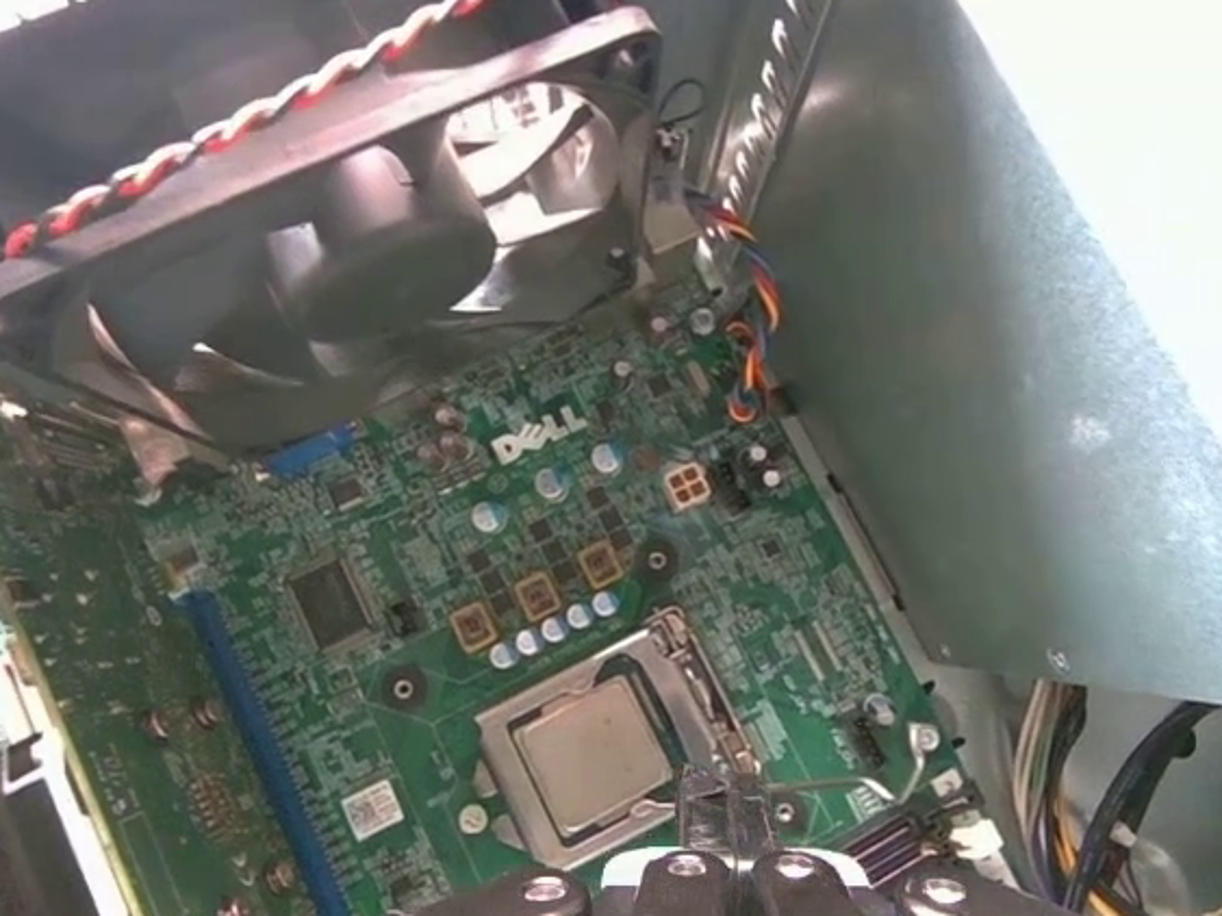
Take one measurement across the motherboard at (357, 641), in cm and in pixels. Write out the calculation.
True size ≈ 18.8 cm
Edges: (55, 712), (843, 529)
Apparent size = sqrt((843 - 55)^2 + (712 - 529)^2) = 809 px
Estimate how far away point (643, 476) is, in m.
0.24
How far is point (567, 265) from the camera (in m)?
0.18
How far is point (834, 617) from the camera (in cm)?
24.3
